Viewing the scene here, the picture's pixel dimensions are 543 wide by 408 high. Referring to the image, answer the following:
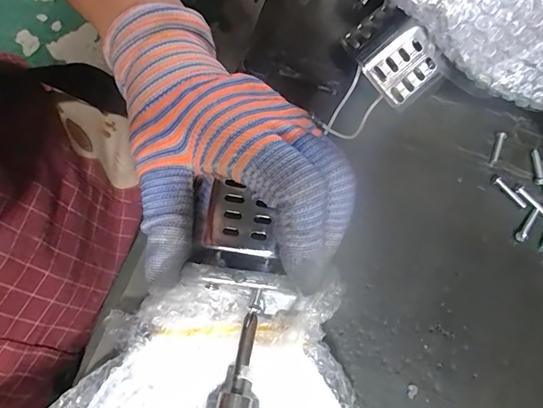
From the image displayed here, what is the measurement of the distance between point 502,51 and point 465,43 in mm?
16

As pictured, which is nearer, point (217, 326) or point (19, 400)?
point (217, 326)

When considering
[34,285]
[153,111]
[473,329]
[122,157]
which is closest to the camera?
[153,111]

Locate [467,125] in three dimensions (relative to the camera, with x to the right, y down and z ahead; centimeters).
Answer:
(12.3, -4.9, 25.8)

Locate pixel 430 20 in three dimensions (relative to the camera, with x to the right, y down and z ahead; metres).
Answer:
(0.069, -0.079, 0.177)

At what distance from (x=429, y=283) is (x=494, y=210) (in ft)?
0.20

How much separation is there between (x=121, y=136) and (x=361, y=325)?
26.7cm

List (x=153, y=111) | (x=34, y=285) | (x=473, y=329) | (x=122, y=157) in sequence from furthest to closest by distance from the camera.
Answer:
(x=122, y=157) → (x=34, y=285) → (x=473, y=329) → (x=153, y=111)

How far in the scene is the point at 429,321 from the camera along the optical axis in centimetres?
21.1

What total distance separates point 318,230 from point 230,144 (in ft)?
0.16

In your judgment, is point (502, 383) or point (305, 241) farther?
point (502, 383)

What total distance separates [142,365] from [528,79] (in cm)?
21.7

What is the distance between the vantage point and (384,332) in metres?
0.21

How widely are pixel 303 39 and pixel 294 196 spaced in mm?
165

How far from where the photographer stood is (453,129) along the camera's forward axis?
0.839 feet

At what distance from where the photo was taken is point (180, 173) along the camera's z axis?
0.18 m

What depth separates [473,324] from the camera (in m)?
0.21

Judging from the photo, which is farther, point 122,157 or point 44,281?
point 122,157

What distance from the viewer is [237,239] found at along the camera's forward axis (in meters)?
0.17

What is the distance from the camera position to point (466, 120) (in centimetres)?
25.9

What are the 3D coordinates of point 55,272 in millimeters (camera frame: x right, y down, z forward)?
(-142, 45, 269)

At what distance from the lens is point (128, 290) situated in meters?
0.21

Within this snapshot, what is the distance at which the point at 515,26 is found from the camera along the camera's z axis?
16.8 cm
